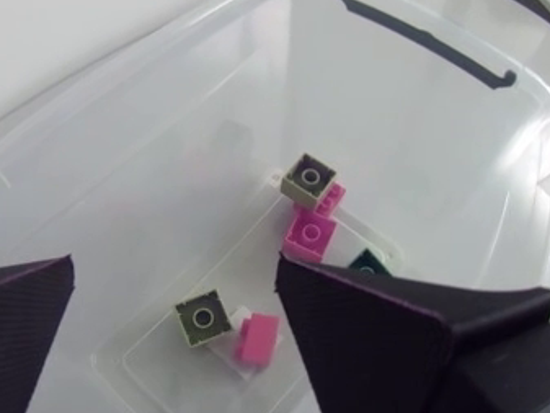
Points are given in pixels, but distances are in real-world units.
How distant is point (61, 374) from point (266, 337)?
0.151 meters

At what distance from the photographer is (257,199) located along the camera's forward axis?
0.301 m

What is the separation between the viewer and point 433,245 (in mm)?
306

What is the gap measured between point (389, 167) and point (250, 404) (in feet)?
0.773

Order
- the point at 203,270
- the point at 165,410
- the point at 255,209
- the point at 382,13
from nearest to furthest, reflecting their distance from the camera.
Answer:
the point at 382,13
the point at 165,410
the point at 203,270
the point at 255,209

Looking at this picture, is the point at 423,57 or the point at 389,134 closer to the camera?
the point at 423,57

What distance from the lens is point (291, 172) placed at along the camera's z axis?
27.7cm

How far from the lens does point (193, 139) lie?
0.653 ft

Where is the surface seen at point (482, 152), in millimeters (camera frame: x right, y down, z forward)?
(236, -51, 364)

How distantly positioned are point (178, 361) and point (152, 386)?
1.01 inches

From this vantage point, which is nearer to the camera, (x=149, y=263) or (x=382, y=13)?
(x=382, y=13)

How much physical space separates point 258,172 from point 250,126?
0.179ft

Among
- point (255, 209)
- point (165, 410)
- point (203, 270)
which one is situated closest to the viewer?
point (165, 410)

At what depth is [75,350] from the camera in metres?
0.227

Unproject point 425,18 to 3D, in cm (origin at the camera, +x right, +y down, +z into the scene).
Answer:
(9.8, -10.7, 19.2)

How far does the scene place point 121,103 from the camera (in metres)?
0.140

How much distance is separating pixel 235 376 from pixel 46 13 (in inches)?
15.64

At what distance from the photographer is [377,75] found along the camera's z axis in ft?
0.776

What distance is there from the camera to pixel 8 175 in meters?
0.108

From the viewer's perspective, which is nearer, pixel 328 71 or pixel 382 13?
pixel 382 13

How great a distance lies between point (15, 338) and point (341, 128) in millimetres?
261

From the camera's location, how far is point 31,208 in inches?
4.87

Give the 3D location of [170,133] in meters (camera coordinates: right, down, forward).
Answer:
(-0.052, -0.037, 0.179)
